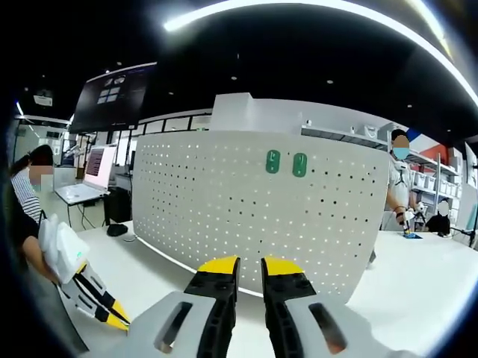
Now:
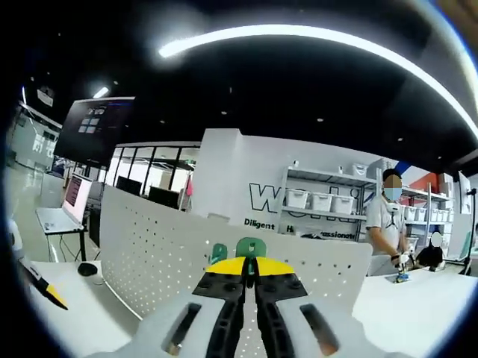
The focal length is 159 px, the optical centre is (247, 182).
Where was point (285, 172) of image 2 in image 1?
[299, 131]
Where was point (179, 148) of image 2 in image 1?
[190, 117]
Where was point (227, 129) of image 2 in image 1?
[238, 93]
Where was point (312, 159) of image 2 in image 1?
[324, 120]
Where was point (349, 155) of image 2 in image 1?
[360, 117]
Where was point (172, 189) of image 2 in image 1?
hidden
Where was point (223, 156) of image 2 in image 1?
[236, 119]
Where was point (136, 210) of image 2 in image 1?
[181, 143]
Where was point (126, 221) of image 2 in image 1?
[169, 157]
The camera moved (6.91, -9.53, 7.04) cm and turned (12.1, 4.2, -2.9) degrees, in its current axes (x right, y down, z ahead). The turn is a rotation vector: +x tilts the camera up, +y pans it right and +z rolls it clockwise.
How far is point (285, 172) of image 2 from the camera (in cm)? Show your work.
In image 1: (299, 131)
Lens distortion: small
Corrected for the turn = (299, 131) rotated by (-12.1, -4.2, 2.9) degrees = (286, 169)
Parallax in y = 169 − 172 = -3 px, too small to triangulate
Estimated depth ≈ 210.6 cm
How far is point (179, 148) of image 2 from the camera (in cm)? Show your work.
In image 1: (190, 117)
Lens distortion: too large to triangulate
Estimated depth ≈ 394.5 cm
